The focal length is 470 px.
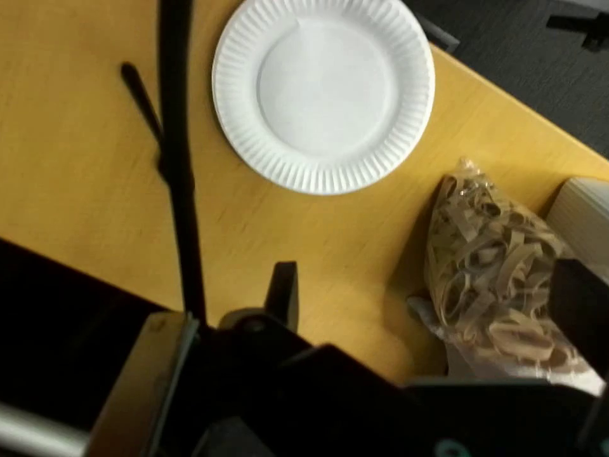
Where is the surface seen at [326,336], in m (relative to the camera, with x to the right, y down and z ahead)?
(0.031, 0.152, 0.658)

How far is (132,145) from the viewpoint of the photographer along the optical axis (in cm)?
54.5

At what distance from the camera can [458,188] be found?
1.693 feet

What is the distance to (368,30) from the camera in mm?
469

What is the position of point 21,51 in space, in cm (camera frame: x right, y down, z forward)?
(-28.9, -18.1, 50.5)

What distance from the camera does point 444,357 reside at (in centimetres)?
66.6

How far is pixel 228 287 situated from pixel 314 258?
125 millimetres

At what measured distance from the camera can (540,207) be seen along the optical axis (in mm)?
548

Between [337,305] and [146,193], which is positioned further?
[337,305]

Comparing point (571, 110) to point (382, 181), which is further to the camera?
point (571, 110)

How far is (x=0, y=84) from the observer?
1.715 ft

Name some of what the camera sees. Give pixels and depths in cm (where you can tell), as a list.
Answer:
- bag [495,254]: 43.6 cm
- dark cable [175,114]

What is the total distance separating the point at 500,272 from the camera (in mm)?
423

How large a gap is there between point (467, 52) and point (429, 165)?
85.9 centimetres

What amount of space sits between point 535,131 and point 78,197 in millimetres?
538

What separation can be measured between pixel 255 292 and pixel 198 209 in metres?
0.136

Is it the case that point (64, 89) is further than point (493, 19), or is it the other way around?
point (493, 19)

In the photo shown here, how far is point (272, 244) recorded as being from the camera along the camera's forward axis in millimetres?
594
